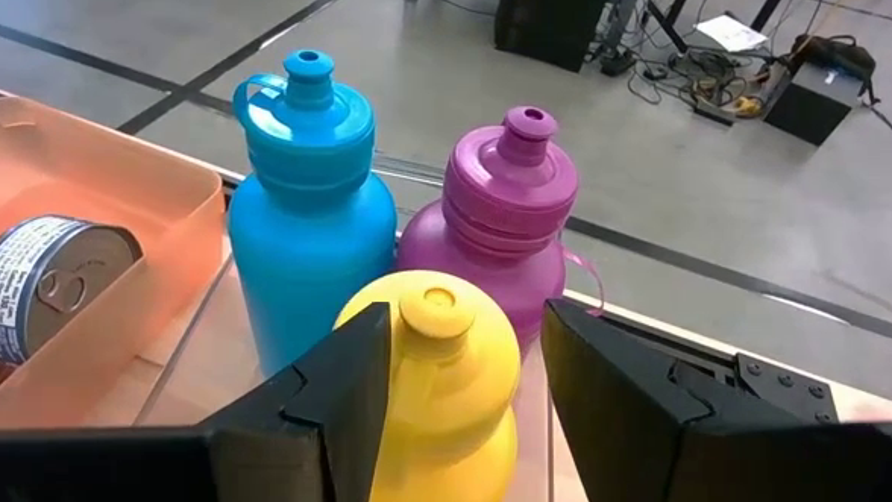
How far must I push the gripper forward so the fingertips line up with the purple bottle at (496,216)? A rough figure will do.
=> Around 6cm forward.
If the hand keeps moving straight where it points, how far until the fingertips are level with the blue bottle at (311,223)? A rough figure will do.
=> 9cm more.
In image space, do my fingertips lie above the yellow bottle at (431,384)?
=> Yes.
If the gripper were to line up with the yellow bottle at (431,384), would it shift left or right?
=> I'd say left.
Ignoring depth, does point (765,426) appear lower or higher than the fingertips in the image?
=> In the image, point (765,426) appears lower than the fingertips.
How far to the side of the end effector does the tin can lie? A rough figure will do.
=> It's 20cm left.
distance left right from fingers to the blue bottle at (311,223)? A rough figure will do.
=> My estimate is 6cm left.
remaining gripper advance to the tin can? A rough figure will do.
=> Looks like 11cm.
